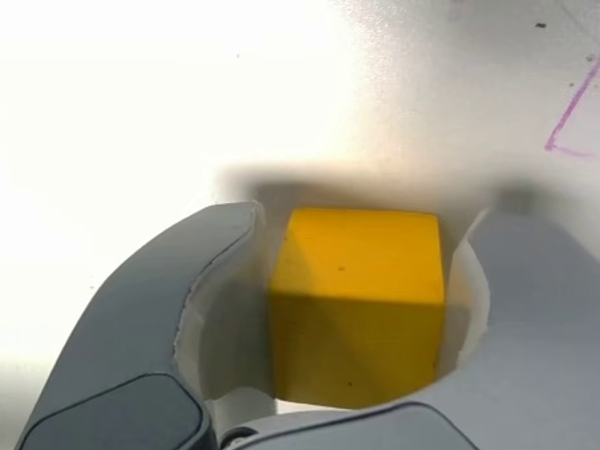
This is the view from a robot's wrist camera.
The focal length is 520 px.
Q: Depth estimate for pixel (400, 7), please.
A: approximately 0.12 meters
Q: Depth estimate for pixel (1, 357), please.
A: approximately 0.22 meters
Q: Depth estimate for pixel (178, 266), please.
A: approximately 0.10 meters
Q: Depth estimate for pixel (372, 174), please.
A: approximately 0.14 meters
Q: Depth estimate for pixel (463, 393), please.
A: approximately 0.06 meters
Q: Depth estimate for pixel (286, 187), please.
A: approximately 0.15 meters
